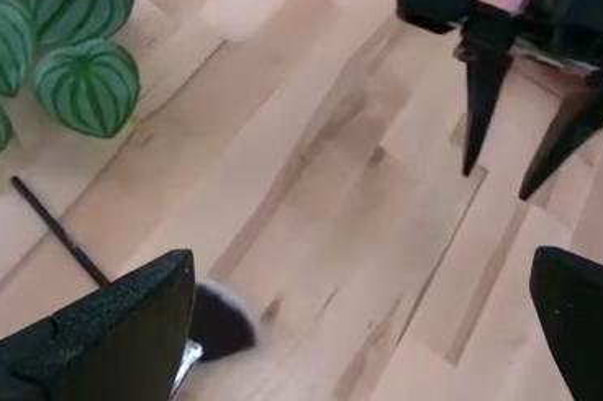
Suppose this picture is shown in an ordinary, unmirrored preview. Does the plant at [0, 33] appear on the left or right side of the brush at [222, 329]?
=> left
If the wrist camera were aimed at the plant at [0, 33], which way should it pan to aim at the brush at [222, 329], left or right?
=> right
